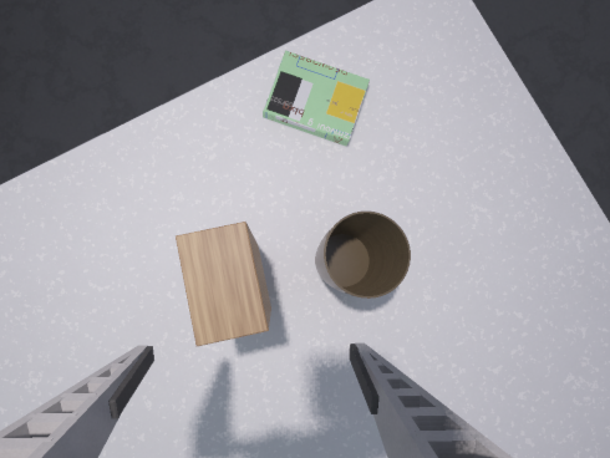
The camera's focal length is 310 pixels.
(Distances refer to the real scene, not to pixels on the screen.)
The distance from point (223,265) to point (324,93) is 0.232 metres.
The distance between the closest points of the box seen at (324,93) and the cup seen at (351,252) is 0.091 metres.
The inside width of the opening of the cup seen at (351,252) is 0.062 metres.
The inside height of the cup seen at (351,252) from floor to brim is 0.084 metres.
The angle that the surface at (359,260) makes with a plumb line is 90 degrees.
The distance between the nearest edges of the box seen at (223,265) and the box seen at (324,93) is 0.129 metres.
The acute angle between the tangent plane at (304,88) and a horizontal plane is 0 degrees.
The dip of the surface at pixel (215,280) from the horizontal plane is 0 degrees.
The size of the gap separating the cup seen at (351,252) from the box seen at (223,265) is 0.048 metres.
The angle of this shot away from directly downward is 10 degrees.
